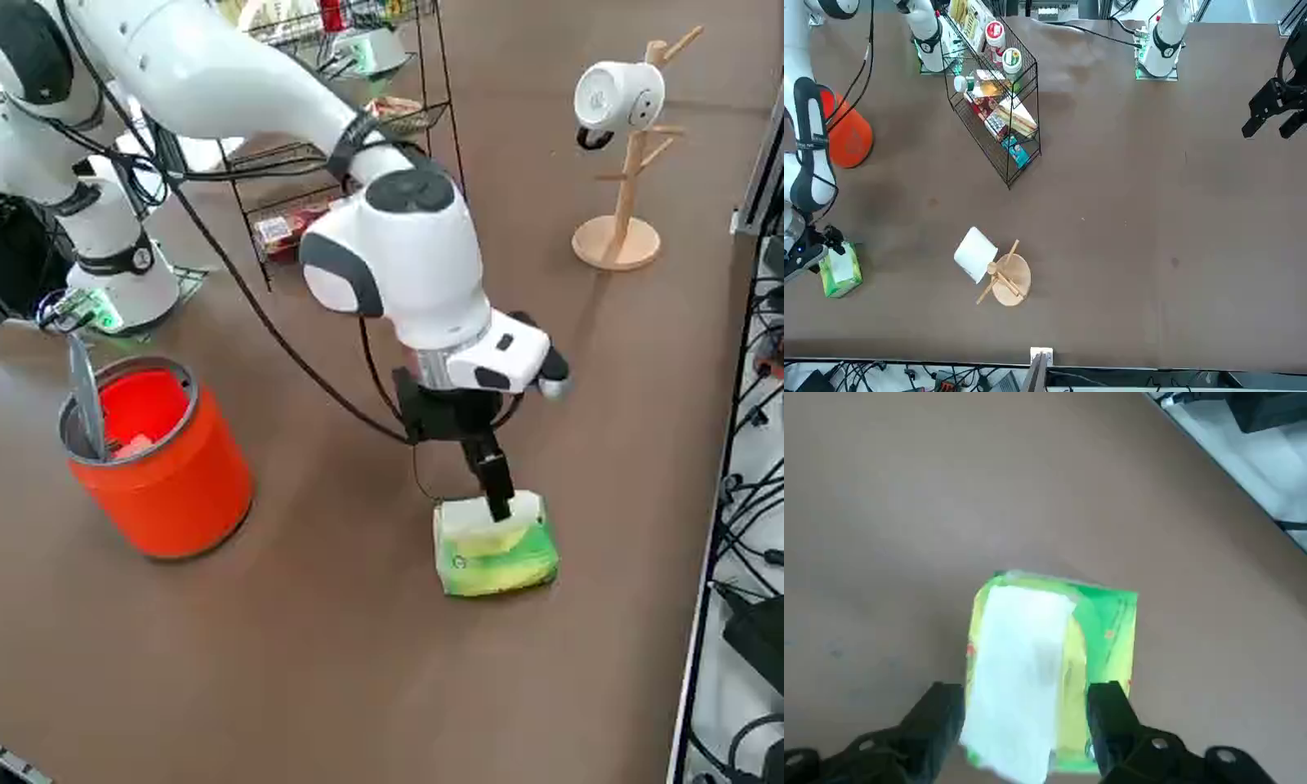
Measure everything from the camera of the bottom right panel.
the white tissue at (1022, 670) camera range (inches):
8.0
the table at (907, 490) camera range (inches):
9.3
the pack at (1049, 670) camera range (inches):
8.0
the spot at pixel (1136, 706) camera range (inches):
10.8
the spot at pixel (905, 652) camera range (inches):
9.4
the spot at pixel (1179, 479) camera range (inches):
10.9
